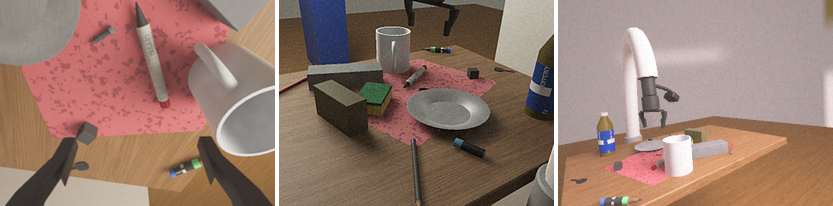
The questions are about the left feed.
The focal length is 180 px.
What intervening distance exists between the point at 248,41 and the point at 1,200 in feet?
2.117

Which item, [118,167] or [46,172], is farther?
[118,167]

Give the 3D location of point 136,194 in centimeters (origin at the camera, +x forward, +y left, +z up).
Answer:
(60.8, 0.5, -30.8)

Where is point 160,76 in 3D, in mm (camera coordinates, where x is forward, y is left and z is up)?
(223, -29, 32)

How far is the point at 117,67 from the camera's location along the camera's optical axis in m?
0.227

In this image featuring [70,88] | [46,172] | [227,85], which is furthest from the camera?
[70,88]

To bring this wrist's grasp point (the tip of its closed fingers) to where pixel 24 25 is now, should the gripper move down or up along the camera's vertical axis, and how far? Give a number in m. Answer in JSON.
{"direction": "up", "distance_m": 0.109}

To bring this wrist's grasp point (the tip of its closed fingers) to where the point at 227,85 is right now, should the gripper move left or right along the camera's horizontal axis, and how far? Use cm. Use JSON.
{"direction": "right", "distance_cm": 7.4}

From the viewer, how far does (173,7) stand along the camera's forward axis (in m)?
0.190

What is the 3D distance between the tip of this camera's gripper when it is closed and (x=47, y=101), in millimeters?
178

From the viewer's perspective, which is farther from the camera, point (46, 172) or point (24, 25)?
point (24, 25)

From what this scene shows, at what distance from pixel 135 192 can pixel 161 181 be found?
27.1 centimetres

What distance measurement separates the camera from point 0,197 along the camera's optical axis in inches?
18.96

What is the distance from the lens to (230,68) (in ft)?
0.567

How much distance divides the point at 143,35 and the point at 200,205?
2.423 metres

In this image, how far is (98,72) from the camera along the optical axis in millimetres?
230

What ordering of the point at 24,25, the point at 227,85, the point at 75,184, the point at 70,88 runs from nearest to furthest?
the point at 227,85 < the point at 24,25 < the point at 70,88 < the point at 75,184

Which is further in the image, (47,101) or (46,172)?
(47,101)

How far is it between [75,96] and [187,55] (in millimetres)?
158

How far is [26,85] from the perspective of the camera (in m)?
0.238

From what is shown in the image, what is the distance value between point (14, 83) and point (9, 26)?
74 millimetres

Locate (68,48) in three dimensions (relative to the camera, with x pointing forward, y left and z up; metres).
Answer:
(0.211, 0.080, 0.064)

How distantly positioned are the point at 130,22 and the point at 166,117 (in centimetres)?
14.7

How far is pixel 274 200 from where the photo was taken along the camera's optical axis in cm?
212.6

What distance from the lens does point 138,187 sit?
63.1 cm

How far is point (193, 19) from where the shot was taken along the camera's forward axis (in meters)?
0.197

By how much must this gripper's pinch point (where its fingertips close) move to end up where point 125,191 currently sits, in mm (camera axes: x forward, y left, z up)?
(475, 40, -268)
